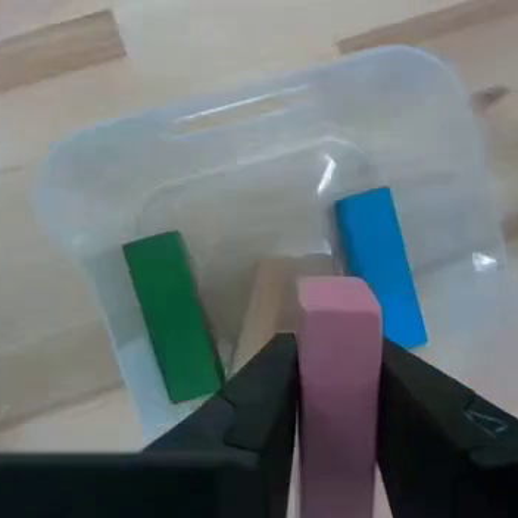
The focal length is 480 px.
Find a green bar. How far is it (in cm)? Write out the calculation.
Position in the image: (161, 274)
Opposite edges: (145, 325), (200, 309)
Apparent size = √((200 − 145)² + (325 − 309)²) = 57 px
Physical size ≈ 2.5 cm
Depth = focal length × physical size / apparent size = 480 × 2.5 / 57 = 21.1 cm
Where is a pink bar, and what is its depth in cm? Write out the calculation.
Position in the image: (340, 315)
Opposite edges: (300, 403), (375, 403)
Apparent size = 375 − 300 = 75 px
Physical size ≈ 1.4 cm
Depth = focal length × physical size / apparent size = 480 × 1.4 / 75 = 9.0 cm
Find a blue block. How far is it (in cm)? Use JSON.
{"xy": [367, 221], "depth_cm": 21.7}
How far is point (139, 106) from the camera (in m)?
0.221
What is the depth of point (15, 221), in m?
0.217
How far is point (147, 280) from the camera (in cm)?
20.6
